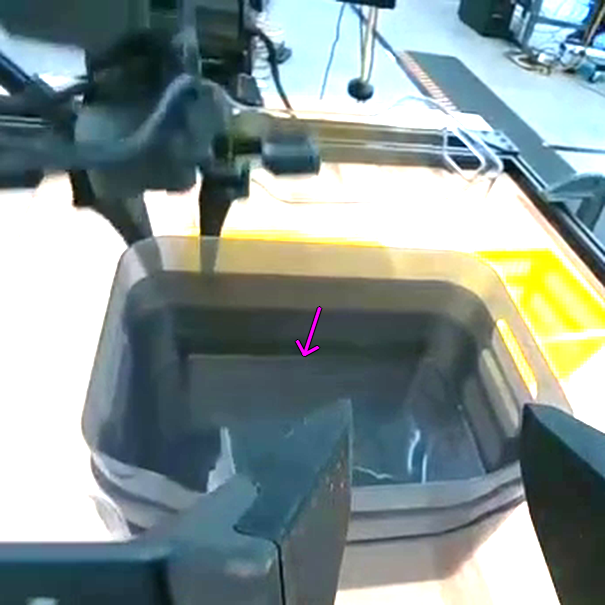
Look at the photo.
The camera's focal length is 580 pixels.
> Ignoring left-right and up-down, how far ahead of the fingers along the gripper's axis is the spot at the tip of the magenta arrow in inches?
The spot at the tip of the magenta arrow is 9.0 inches ahead.
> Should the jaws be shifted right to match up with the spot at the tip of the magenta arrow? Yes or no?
no
